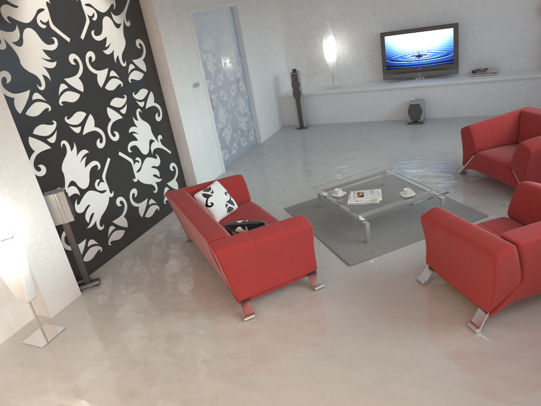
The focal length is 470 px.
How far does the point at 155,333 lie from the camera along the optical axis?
412cm

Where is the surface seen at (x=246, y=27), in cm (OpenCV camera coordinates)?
(-42, -314, 839)

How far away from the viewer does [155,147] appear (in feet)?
20.5

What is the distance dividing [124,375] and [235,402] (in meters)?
1.01

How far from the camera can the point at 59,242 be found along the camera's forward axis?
4.68 metres

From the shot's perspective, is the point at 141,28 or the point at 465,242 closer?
the point at 465,242

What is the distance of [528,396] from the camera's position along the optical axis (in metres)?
2.91

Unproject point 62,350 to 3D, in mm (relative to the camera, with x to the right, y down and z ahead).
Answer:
(-1826, 1297, 4114)

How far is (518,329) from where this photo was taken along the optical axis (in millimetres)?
3446

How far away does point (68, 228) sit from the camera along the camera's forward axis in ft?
15.7

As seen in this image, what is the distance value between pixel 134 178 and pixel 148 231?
72cm

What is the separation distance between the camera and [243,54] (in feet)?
27.4

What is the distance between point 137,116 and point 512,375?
16.0 feet

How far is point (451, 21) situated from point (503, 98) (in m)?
1.68

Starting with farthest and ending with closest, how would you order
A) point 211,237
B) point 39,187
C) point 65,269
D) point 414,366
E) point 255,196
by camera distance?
1. point 255,196
2. point 65,269
3. point 39,187
4. point 211,237
5. point 414,366

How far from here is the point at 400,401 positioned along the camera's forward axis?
3036 mm

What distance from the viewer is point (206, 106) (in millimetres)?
7303

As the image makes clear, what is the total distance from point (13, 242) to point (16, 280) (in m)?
0.38

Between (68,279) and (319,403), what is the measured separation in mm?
2965

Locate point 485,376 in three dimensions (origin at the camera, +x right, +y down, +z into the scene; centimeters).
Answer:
(142, 115, 311)

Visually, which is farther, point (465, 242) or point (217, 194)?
point (217, 194)

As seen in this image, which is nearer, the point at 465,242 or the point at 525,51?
the point at 465,242

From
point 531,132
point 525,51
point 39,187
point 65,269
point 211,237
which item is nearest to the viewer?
point 211,237
